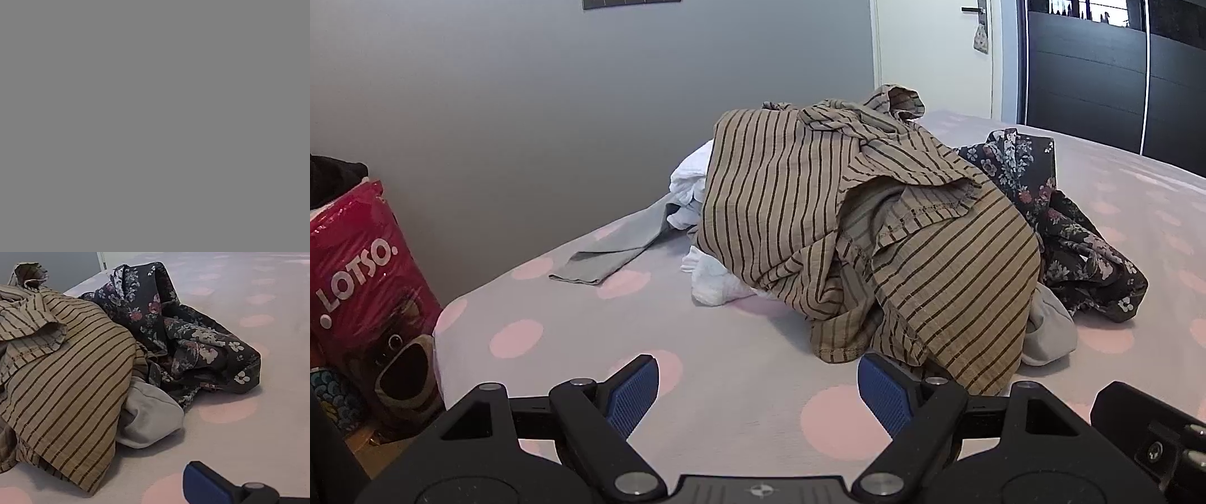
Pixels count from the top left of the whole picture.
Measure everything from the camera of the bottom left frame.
The distance from the camera to the grey garment seen at (x=150, y=417) is 35cm.
Between the crumpled tan striped shirt seen at (x=43, y=371) and the dark floral garment seen at (x=192, y=333), the one more in the foreground is the crumpled tan striped shirt.
Looking through the camera, point (x=237, y=439) is about 35cm away.
The real-world distance between the dark floral garment seen at (x=192, y=333) and the grey garment seen at (x=150, y=417) is approximately 13cm.
The camera's distance to point (x=307, y=403) comes out to 38cm.
Point (x=2, y=253) lies at roughly 178cm from the camera.
The depth at point (x=228, y=306) is 72cm.
As far as I can tell, point (x=48, y=402) is 32cm from the camera.
